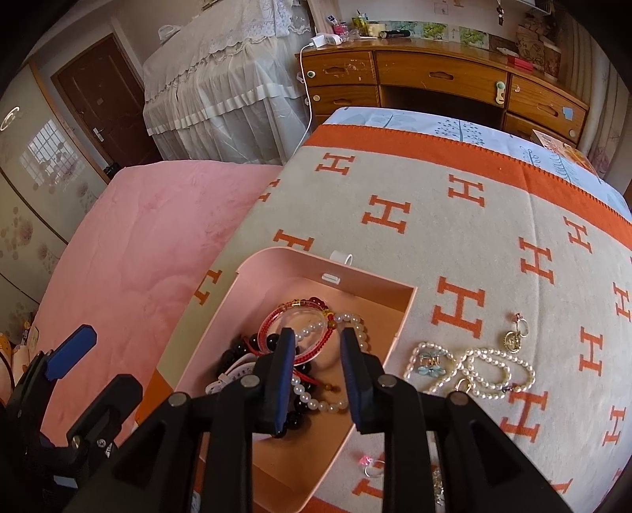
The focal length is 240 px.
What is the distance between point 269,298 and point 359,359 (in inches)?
5.53

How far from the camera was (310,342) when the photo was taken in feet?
0.58

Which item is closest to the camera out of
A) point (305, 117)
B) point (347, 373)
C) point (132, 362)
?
point (347, 373)

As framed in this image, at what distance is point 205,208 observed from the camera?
55.3cm

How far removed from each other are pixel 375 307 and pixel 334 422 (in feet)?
0.32

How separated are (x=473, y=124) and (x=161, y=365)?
588 millimetres

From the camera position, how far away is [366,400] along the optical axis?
0.07 m

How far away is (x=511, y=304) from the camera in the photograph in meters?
0.16

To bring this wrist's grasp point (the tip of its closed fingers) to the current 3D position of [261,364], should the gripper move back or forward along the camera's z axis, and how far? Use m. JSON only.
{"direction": "back", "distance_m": 0.040}

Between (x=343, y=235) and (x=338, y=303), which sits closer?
(x=338, y=303)

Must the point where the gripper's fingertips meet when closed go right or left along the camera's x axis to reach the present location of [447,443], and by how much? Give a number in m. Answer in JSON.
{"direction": "right", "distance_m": 0.038}

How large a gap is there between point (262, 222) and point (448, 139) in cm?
29.8

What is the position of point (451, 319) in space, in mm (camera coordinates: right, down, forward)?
(109, 38, 172)

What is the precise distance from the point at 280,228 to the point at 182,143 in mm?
1700

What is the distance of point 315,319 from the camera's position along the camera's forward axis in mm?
200

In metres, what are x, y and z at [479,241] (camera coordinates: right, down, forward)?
(0.160, -0.030, 0.197)

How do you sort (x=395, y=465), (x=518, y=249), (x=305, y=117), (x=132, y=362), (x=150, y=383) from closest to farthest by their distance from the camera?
(x=395, y=465) → (x=518, y=249) → (x=150, y=383) → (x=132, y=362) → (x=305, y=117)

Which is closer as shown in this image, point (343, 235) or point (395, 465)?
point (395, 465)

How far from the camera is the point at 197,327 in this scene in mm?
228

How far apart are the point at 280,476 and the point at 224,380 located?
92 mm

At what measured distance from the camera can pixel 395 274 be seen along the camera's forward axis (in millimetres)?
205

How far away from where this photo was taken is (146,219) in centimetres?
64.2

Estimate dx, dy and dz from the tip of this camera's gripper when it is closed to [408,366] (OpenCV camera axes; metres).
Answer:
(0.067, 0.034, 0.033)

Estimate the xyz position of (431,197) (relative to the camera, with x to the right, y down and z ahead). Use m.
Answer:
(0.127, -0.083, 0.238)

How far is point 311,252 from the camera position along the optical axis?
0.786ft

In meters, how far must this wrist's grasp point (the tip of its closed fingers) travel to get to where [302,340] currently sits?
0.05

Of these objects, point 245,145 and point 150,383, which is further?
point 245,145
